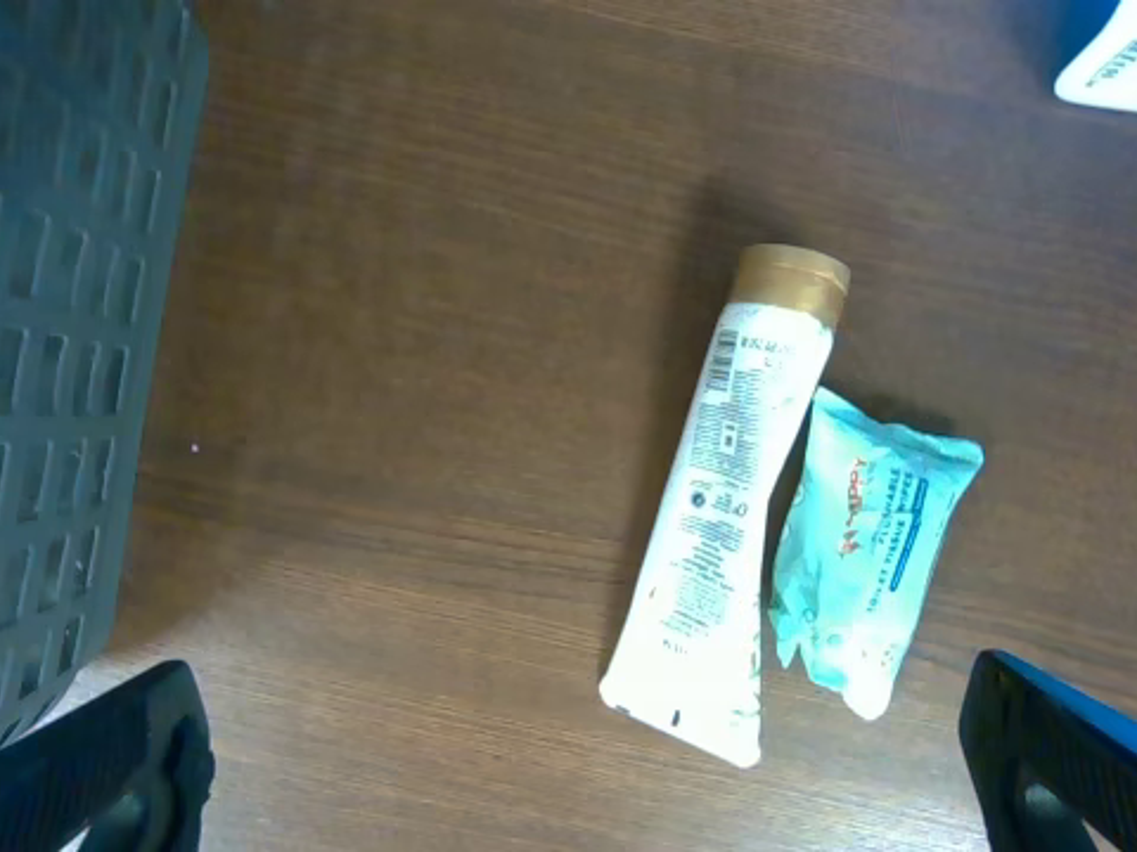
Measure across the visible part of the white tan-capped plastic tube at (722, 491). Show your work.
Actual size: about 21.1 cm
Edge pixels: (676, 737), (769, 246)
Size in the image = sqrt((769 - 676)^2 + (737 - 246)^2) = 500 px
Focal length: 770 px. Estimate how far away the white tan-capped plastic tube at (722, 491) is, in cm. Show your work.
Depth = focal length * actual size / size in the image = 770 * 21.1 / 500 = 32.5 cm
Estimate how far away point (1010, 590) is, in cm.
36.0
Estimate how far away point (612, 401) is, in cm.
35.7
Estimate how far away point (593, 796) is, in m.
0.355
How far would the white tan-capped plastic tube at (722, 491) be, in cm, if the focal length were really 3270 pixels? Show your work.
Depth = focal length * actual size / size in the image = 3270 * 21.1 / 500 = 138.0 cm
